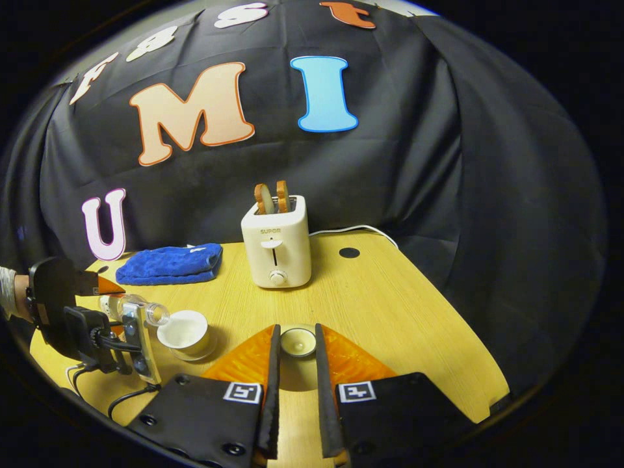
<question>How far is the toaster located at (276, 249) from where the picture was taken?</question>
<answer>0.375 meters</answer>
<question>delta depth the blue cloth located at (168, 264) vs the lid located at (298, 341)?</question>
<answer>0.364 meters</answer>
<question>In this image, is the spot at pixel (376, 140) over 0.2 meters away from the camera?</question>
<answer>yep</answer>
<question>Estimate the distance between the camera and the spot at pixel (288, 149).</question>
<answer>0.549 meters</answer>
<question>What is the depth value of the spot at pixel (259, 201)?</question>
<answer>0.438 meters</answer>
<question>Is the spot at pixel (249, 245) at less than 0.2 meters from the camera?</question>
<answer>nope</answer>
